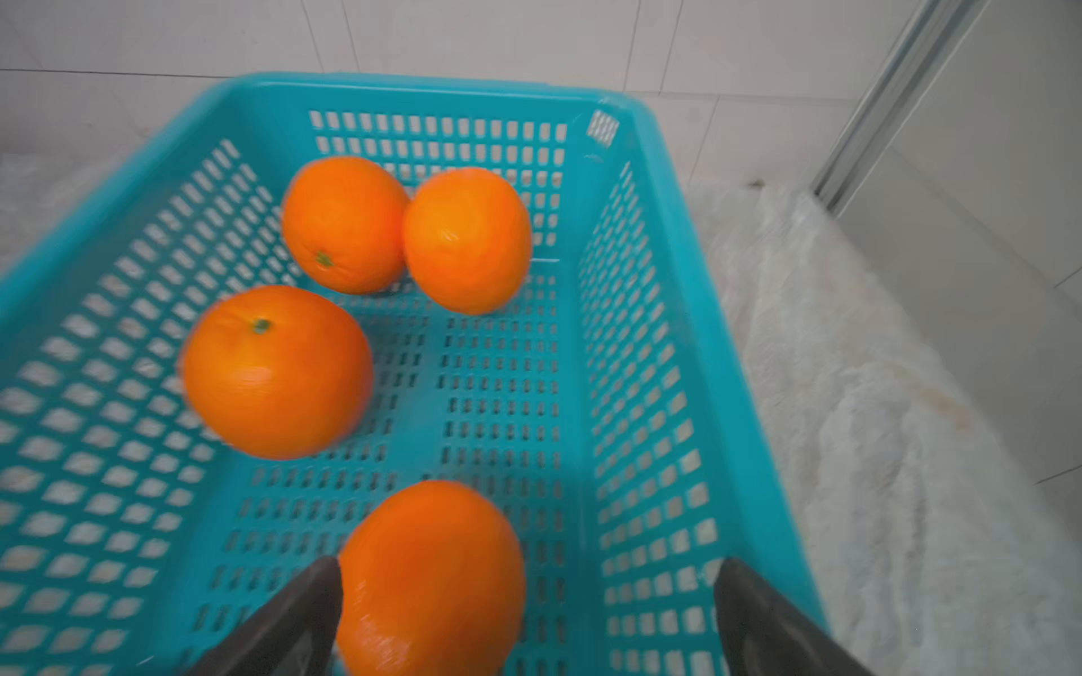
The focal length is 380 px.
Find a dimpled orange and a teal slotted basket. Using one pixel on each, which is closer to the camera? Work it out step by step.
Dimpled orange: pixel (468, 233), depth ~ 20.0 cm
Teal slotted basket: pixel (576, 402), depth ~ 23.1 cm
Comparison: 20.0 < 23.1
Closer: dimpled orange
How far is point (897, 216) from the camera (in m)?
0.357
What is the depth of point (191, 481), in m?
0.190
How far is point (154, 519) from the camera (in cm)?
17.3
